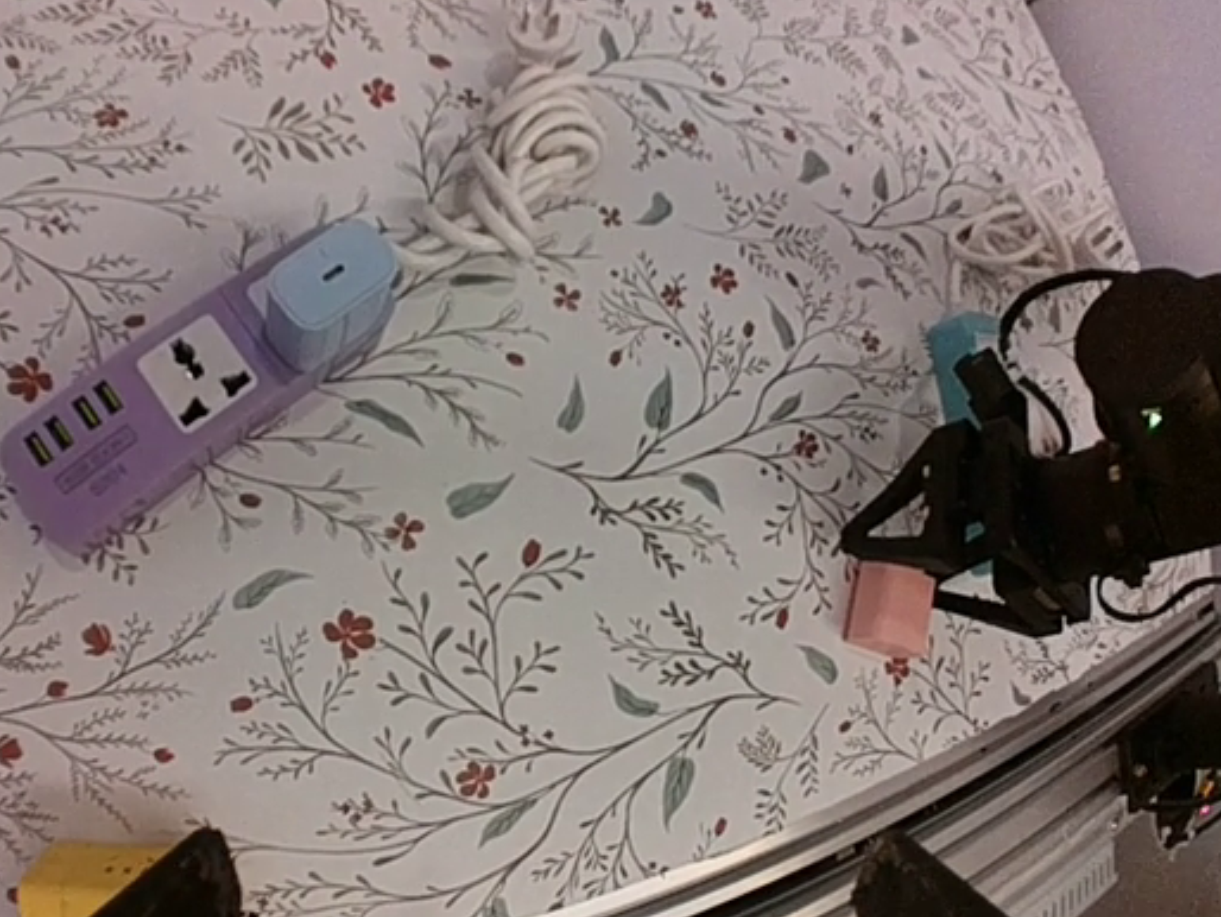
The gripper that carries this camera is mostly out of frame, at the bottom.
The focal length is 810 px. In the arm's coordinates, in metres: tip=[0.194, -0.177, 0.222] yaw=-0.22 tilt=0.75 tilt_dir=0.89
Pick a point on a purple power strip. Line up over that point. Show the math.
Purple power strip: pixel (96, 457)
Spot straight below the gripper: (327, 727)
Offset right in the picture ≈ -0.091 m
Offset up in the picture ≈ 0.091 m
Picture right, in the arm's axes = (cos(yaw), sin(yaw)) = (cos(-0.22), sin(-0.22)) = (0.976, -0.218)
Picture up, in the arm's axes = (-sin(yaw), cos(yaw)) = (0.218, 0.976)
Move = offset right × picture right + offset up × picture up = -0.091 × (0.976, -0.218) + 0.091 × (0.218, 0.976) = (-0.069, 0.109) m
Target = tip + move = (0.194, -0.177) + (-0.069, 0.109) = (0.125, -0.068) m
Distance to move = √((-0.069)² + 0.109²) = 0.129 m
Lined up before the move (within 0.02 m)? 0.129 ≥ 0.02, so no
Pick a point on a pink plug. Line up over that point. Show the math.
Pink plug: pixel (894, 595)
Spot straight below the gripper: (327, 727)
Offset right in the picture ≈ 0.267 m
Offset up in the picture ≈ 0.054 m
Picture right, in the arm's axes = (cos(yaw), sin(yaw)) = (cos(-0.22), sin(-0.22)) = (0.976, -0.218)
Picture up, in the arm's axes = (-sin(yaw), cos(yaw)) = (0.218, 0.976)
Move = offset right × picture right + offset up × picture up = 0.267 × (0.976, -0.218) + 0.054 × (0.218, 0.976) = (0.272, -0.006) m
Target = tip + move = (0.194, -0.177) + (0.272, -0.006) = (0.466, -0.183) m
Distance to move = √(0.272² + (-0.006)²) = 0.272 m
Lined up before the move (within 0.02 m)? 0.272 ≥ 0.02, so no
